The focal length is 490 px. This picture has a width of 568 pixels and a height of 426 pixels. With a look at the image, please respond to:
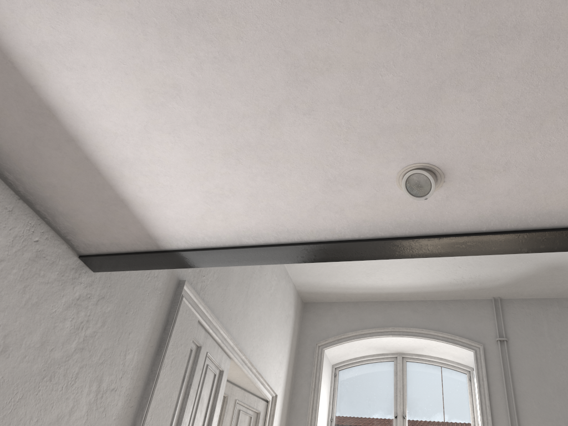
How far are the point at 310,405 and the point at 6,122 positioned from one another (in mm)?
4896

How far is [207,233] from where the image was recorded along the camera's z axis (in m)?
2.37

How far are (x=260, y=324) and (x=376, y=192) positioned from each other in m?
3.54

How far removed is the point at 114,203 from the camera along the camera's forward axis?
2287mm

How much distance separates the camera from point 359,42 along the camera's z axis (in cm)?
147

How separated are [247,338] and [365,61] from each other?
3790mm

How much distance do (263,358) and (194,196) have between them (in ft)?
11.4

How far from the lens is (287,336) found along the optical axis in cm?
604

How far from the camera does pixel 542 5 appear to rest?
1.32 metres

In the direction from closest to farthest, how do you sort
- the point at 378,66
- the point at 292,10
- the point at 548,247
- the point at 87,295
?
the point at 292,10 < the point at 378,66 < the point at 548,247 < the point at 87,295

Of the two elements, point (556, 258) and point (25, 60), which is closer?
point (25, 60)

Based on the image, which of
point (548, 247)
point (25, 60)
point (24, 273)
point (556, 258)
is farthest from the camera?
point (556, 258)

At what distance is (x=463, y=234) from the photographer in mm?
2096

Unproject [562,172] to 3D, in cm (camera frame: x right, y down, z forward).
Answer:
(99, -16, 176)

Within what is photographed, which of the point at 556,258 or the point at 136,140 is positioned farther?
the point at 556,258

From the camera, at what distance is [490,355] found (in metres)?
5.65

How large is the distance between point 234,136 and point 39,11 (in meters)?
0.74

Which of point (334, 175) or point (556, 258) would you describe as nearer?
point (334, 175)

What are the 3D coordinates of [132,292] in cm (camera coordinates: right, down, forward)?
(-97, 48, 315)

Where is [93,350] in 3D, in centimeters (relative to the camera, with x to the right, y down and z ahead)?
(-107, 75, 278)

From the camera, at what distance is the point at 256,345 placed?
5.08 meters

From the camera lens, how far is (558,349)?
216 inches

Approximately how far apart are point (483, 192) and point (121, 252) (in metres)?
1.81
